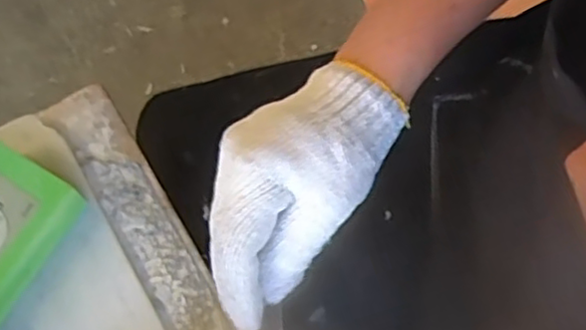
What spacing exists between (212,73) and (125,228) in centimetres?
103.7

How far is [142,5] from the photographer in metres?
1.458

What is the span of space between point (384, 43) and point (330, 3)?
46.81 inches

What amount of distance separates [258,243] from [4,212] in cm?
14.0

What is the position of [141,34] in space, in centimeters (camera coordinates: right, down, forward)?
(-33.8, -28.9, 142.2)

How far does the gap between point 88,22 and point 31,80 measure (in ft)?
0.613

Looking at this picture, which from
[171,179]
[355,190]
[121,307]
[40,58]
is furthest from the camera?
[40,58]

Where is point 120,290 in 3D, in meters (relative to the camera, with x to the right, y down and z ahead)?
(-0.099, 0.071, 0.369)

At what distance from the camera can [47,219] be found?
0.351 metres

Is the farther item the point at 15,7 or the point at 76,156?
the point at 15,7

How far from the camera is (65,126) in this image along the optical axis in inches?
16.46

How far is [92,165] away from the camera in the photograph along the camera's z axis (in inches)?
15.82

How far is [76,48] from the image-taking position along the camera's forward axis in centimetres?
139.2

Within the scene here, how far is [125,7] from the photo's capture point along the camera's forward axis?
56.98 inches

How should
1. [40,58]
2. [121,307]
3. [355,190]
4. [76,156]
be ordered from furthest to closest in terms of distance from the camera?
[40,58] > [76,156] > [121,307] > [355,190]

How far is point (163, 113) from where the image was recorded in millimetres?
643

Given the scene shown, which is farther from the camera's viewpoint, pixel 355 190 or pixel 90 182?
pixel 90 182

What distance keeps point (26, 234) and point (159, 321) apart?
0.284ft

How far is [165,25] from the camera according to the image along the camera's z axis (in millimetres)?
1438

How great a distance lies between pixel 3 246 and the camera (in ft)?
1.111

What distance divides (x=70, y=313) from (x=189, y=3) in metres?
1.200

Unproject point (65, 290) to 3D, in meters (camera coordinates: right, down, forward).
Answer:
(-0.131, 0.072, 0.369)

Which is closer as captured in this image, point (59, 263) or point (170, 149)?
point (59, 263)
